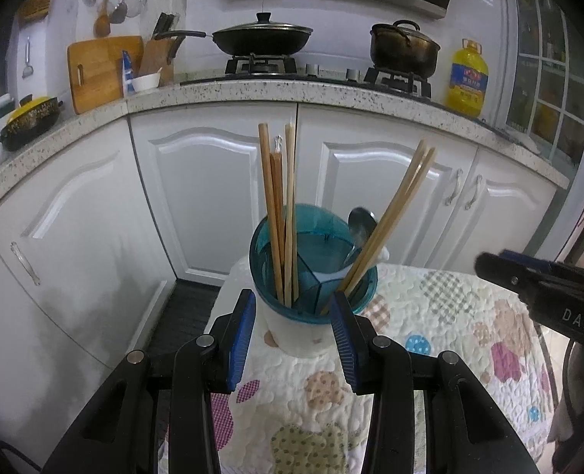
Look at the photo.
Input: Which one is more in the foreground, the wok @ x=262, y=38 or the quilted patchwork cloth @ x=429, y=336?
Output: The quilted patchwork cloth
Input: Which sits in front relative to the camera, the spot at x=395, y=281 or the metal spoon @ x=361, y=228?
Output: The metal spoon @ x=361, y=228
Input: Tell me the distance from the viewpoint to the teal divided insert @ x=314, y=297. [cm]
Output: Approx. 23.2 cm
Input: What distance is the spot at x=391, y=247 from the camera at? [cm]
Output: Approx. 64.5 cm
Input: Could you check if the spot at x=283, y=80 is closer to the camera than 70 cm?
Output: Yes
